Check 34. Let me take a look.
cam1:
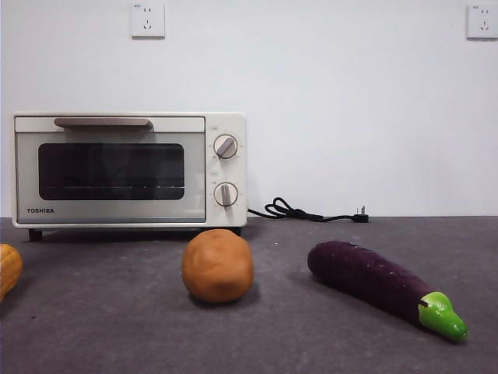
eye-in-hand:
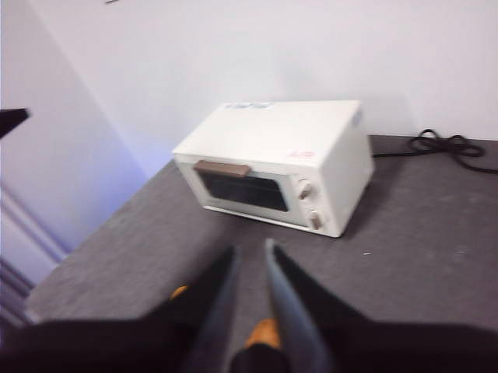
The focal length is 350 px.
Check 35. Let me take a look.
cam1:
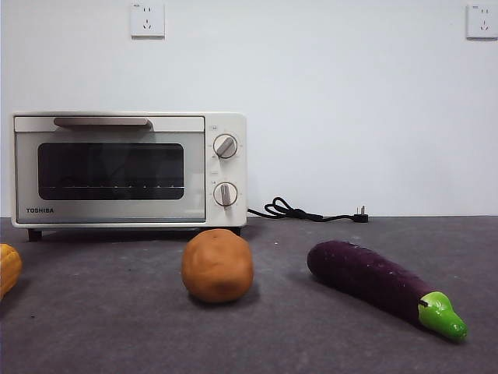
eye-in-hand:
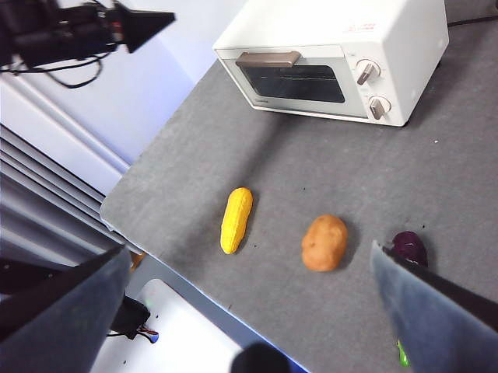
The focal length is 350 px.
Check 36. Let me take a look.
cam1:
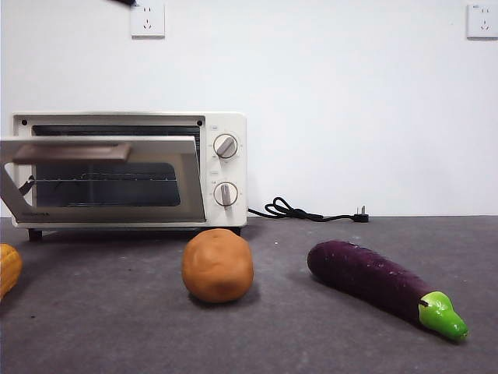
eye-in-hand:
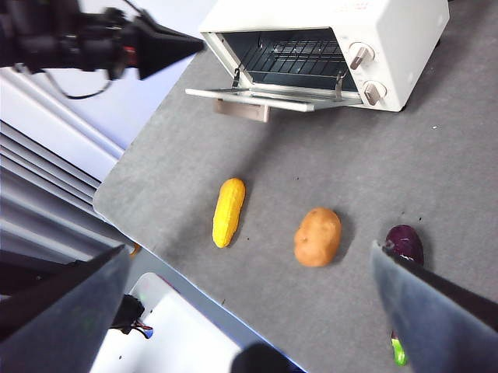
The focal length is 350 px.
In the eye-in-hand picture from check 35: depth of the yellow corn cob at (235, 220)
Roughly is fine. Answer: approx. 64cm
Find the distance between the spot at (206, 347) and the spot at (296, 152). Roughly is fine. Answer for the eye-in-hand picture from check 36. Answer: approx. 60cm
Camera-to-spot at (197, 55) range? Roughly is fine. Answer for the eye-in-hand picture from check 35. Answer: approx. 146cm
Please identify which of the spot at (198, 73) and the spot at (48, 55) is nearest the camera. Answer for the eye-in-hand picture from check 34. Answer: the spot at (198, 73)
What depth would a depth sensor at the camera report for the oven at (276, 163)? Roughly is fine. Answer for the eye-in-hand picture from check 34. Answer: approx. 60cm
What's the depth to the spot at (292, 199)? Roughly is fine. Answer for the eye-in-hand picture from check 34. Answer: approx. 65cm
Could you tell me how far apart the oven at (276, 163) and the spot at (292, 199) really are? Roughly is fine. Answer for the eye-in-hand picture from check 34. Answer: approx. 9cm
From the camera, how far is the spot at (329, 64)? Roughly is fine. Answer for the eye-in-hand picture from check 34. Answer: approx. 82cm
